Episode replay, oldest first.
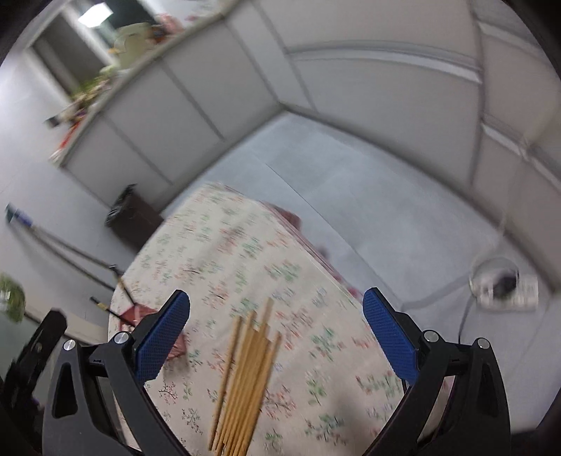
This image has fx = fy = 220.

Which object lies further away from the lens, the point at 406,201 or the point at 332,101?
the point at 332,101

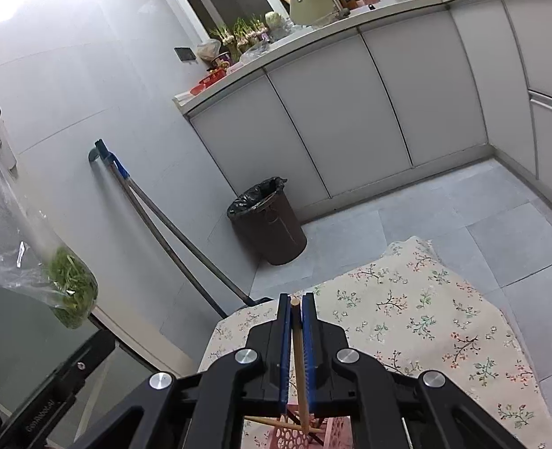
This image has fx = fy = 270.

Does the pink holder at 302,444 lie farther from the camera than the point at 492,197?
no

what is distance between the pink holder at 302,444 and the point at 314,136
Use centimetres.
approximately 106.3cm

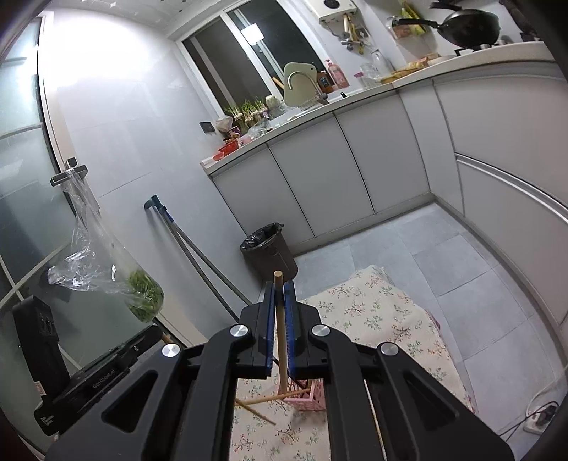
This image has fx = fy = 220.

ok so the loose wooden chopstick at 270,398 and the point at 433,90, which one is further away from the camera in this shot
the point at 433,90

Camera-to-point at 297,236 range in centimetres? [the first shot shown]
approximately 35.1cm

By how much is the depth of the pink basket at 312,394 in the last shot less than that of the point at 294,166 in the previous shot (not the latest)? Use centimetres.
88.8cm

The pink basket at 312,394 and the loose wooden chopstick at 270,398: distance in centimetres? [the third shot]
approximately 7.4cm

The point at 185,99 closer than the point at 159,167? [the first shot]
yes

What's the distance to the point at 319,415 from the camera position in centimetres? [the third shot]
approximately 33.0cm

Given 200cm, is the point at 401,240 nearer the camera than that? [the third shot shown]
yes

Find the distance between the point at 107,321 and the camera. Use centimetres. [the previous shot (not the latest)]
approximately 43.5cm

